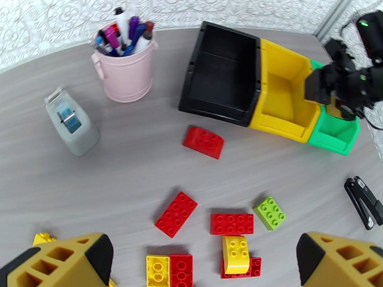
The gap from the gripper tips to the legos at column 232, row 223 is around 22.9 cm.
